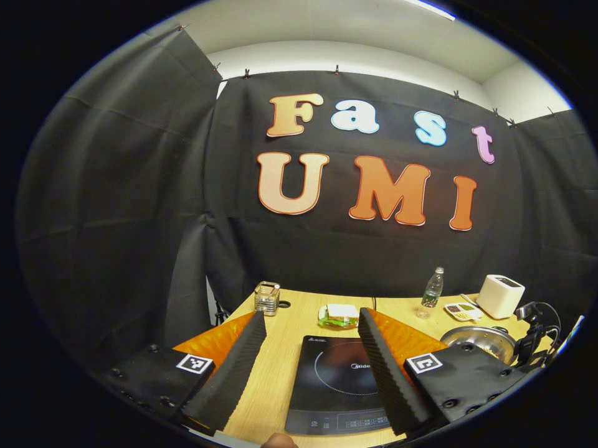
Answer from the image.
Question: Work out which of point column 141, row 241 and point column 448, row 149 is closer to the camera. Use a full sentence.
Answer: Looking at point column 141, row 241 and point column 448, row 149, the camera sits closer to point column 141, row 241.

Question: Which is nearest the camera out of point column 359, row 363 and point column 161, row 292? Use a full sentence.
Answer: The nearer to the camera, of point column 359, row 363 and point column 161, row 292, is point column 359, row 363.

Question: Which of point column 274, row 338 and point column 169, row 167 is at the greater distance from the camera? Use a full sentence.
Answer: Between point column 274, row 338 and point column 169, row 167, the more distant from the lens is point column 169, row 167.

